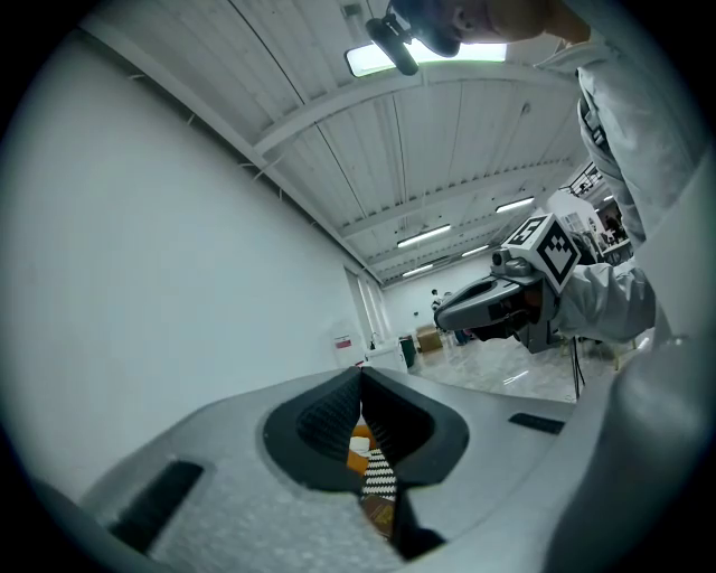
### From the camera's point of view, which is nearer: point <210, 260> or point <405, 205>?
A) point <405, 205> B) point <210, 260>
B

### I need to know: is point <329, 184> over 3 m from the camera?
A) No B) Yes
A

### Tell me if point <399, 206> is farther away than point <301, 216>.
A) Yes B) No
A

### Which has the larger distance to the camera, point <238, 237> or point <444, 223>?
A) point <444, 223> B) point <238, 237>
A

